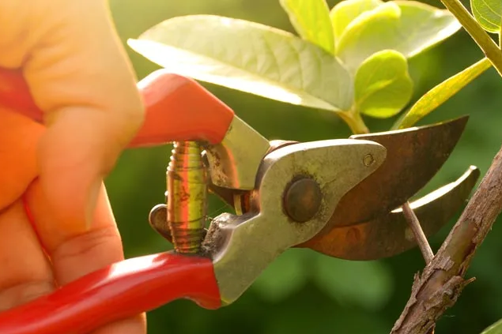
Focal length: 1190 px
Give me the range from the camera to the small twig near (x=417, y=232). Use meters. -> Around 0.380 metres
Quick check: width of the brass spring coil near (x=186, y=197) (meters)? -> Around 0.011 metres
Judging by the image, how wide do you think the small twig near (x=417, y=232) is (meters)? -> Around 0.003 metres
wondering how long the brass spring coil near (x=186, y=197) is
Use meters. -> Around 0.031 metres
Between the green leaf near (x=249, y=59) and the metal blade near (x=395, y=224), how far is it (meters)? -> Around 0.071 metres
